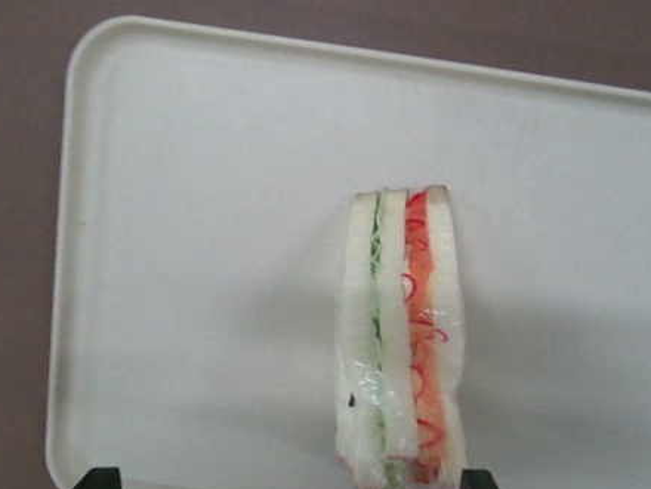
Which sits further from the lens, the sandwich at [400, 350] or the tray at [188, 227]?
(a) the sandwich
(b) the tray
(b) the tray
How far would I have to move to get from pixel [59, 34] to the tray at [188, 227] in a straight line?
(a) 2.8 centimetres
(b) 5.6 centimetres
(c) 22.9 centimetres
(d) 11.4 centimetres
(d) 11.4 centimetres
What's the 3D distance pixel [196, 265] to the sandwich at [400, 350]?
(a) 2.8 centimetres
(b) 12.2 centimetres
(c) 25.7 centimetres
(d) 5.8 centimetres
(b) 12.2 centimetres
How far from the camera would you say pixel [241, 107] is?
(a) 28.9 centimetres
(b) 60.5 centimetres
(a) 28.9 centimetres
